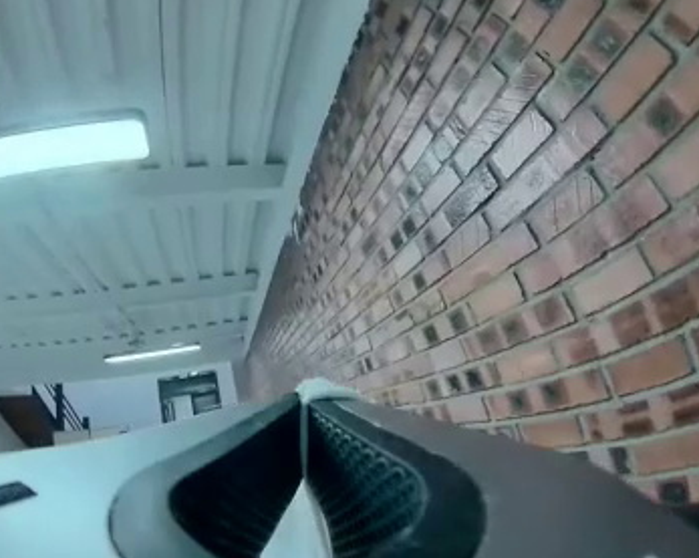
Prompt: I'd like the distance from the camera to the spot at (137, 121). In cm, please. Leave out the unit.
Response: 75.6

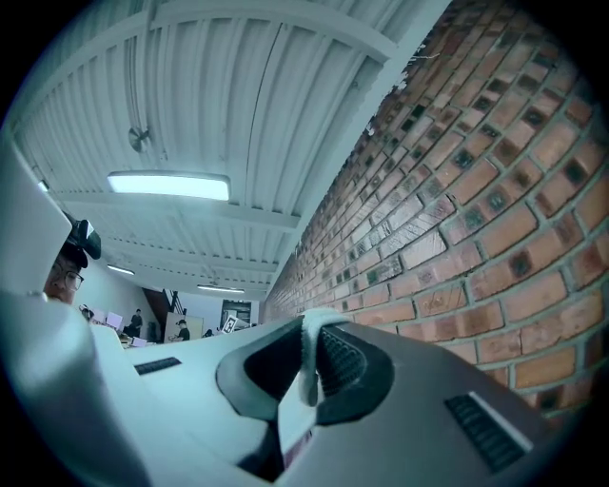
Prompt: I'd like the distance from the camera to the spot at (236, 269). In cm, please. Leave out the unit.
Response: 267.5

